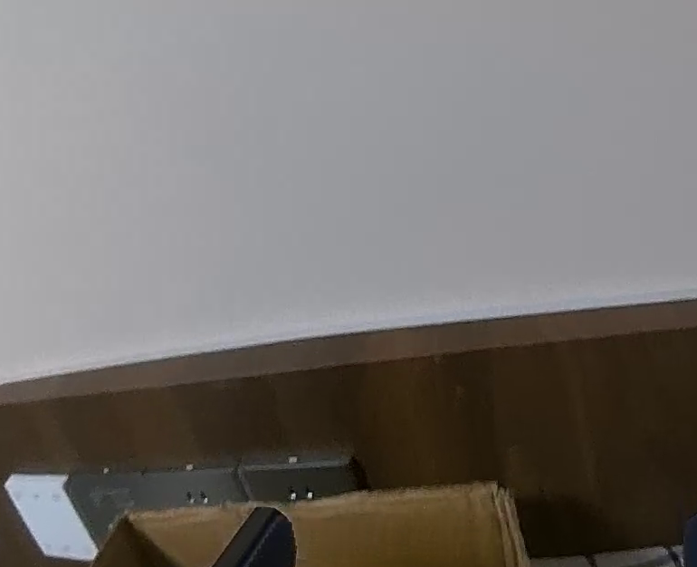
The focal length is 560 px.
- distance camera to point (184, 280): 382mm
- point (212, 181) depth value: 357mm
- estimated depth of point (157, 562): 309mm
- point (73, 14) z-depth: 341mm
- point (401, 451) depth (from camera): 340mm
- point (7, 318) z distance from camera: 429mm
